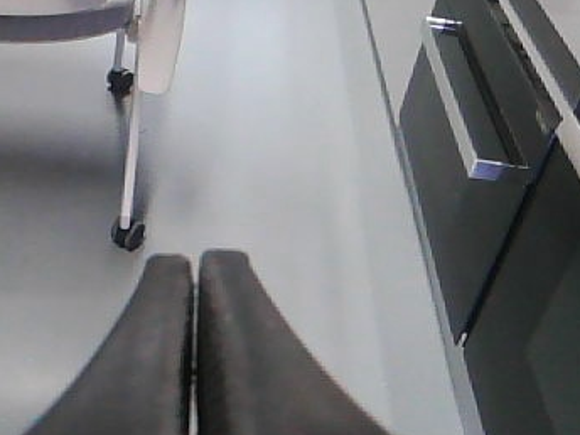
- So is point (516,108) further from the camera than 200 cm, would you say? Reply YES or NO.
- NO
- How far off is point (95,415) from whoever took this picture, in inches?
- 3.1 in
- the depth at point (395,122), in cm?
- 186.0 cm
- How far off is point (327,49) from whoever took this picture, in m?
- 2.136 m
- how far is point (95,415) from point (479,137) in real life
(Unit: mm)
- 1137 mm
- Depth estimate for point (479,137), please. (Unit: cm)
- 117.3 cm
